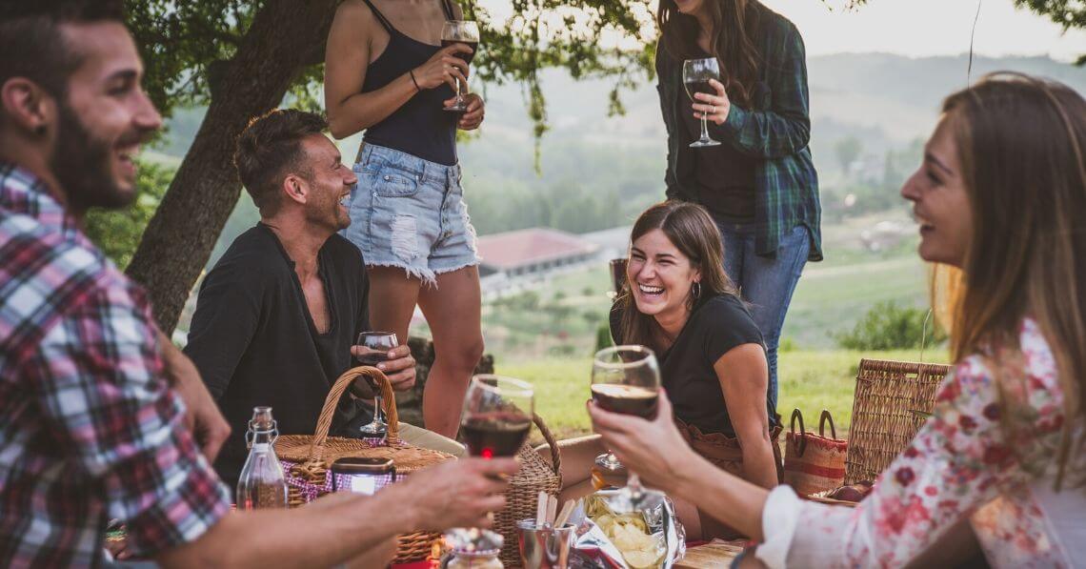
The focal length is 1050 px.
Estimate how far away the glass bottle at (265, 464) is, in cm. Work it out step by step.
Endpoints: (257, 406), (263, 508)
True span ≈ 24.2 cm
Span in pixels = √((263 − 257)² + (508 − 406)²) = 102 px
Depth = focal length × true span / span in pixels = 1050 × 24.2 / 102 = 249.1 cm
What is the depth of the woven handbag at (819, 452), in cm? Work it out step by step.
Endpoints: (800, 409), (800, 495)
True span ≈ 32.2 cm
Span in pixels = 495 − 409 = 86 px
Depth = focal length × true span / span in pixels = 1050 × 32.2 / 86 = 393.1 cm
